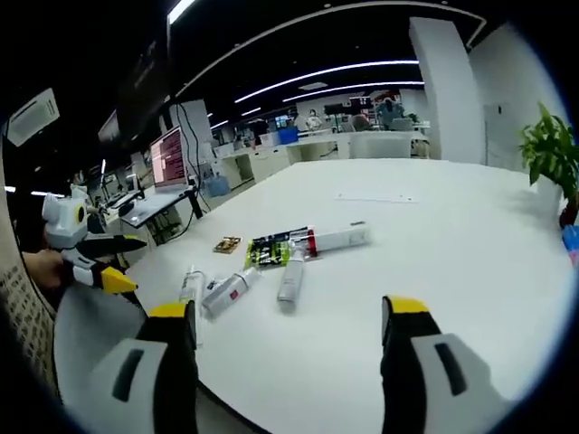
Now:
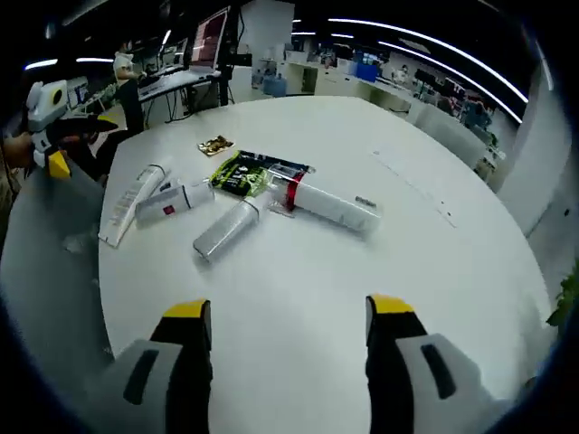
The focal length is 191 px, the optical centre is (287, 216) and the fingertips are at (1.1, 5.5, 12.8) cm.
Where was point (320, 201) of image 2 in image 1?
[332, 238]
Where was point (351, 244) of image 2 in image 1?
[365, 254]
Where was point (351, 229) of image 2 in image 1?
[359, 244]
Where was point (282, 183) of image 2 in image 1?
[303, 242]
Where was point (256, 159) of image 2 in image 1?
[268, 240]
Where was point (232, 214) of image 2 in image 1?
[290, 270]
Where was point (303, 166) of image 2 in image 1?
[304, 228]
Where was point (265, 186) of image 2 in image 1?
[291, 250]
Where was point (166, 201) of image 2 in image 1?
[229, 288]
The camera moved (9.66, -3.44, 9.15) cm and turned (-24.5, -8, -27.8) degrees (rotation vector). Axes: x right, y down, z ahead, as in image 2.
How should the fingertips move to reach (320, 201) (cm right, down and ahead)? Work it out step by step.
Same point in image 1: (332, 238)
Lens distortion: small
With the camera's turn undone = (332, 238) rotated by (24.5, 8, 27.8) degrees = (365, 184)
Shift in x = 365 - 320 = 45 px
Pixels from centre = 365 - 287 = 78 px
Depth = (focal length * move right - pixels from centre * move ahead) / shift = (191 * 9.66 - 78 * 9.15) / 45 = (1845.06 - 713.7) / 45 = 1131.36 / 45 = 25.1 cm
Right of the camera = (x - centre x) * depth / focal length = (320 - 287) * 25.1 / 191 = 4.3 cm
Down from the camera = (y - centre y) * depth / focal length = (201 - 216) * 25.1 / 191 = -2.0 cm
Offset = (right, down, depth) - fingertips = (4.3, -2.0, 25.1) - (1.1, 5.5, 12.8) = (3.2, -7.5, 12.3) cm
Between the fingers? no
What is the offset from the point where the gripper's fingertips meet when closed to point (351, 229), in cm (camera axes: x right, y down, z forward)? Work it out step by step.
Same point in image 1: (359, 244)
Lens distortion: small
With the camera's turn undone = (359, 244) rotated by (24.5, 8, 27.8) degrees = (387, 203)
Shift in x = 387 - 351 = 36 px
Pixels from centre = 387 - 287 = 100 px
Depth = (focal length * move right - pixels from centre * move ahead) / shift = (191 * 9.66 - 100 * 9.15) / 36 = (1845.06 - 915) / 36 = 930.06 / 36 = 25.8 cm
Right of the camera ~ 9.0 cm
Down from the camera ~ 1.8 cm
Offset = (right, down, depth) - fingertips = (9.0, 1.8, 25.8) - (1.1, 5.5, 12.8) = (7.9, -3.7, 13.0) cm
Between the fingers? no
